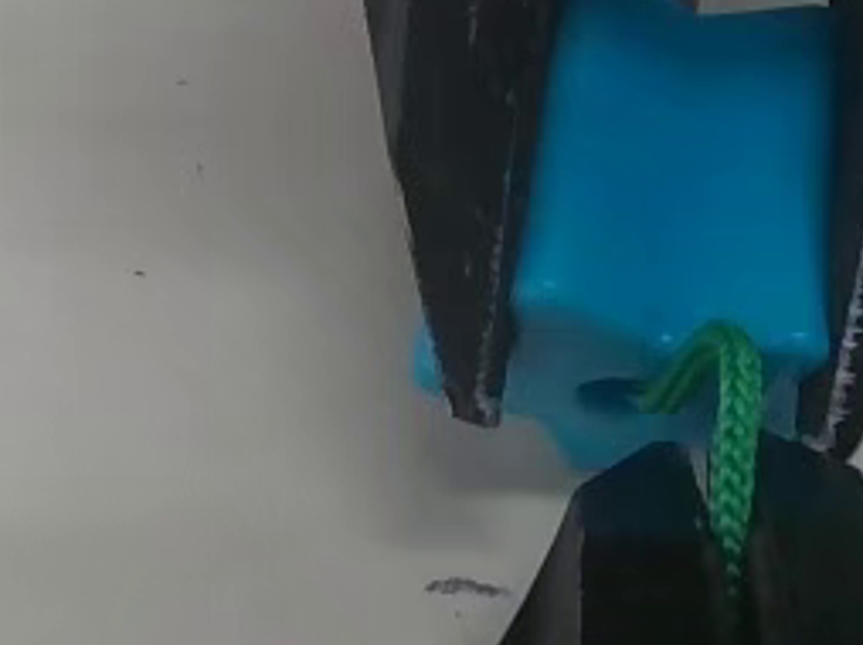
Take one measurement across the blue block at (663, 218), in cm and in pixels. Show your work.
Actual span ≈ 2.0 cm
Edge pixels: (531, 206), (822, 233)
Span in the image = √((822 − 531)² + (233 − 206)²) = 292 px
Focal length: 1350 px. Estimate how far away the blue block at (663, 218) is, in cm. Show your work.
Distance = focal length × actual span ÷ span in the image = 1350 × 2.0 ÷ 292 = 9.2 cm
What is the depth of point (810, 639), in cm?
7.2
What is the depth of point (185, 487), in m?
0.11
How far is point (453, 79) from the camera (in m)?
0.09
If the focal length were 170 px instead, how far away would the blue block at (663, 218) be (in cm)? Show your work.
Distance = focal length × actual span ÷ span in the image = 170 × 2.0 ÷ 292 = 1.2 cm
